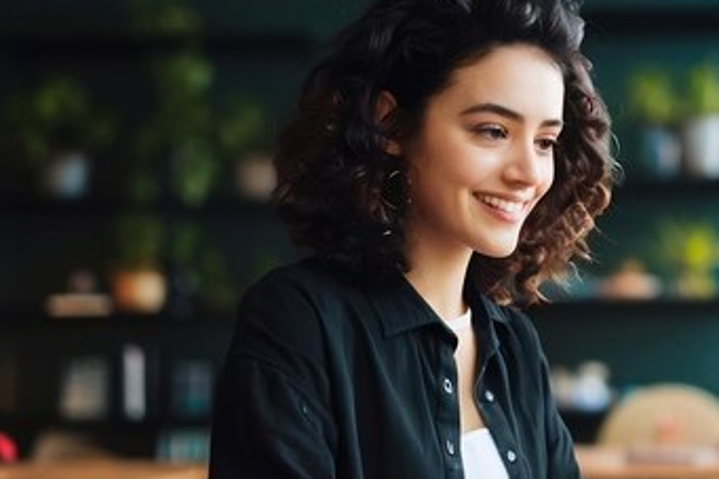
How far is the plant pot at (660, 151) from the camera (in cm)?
591.0
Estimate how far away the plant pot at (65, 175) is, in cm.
610.0
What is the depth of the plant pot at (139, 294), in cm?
604.7
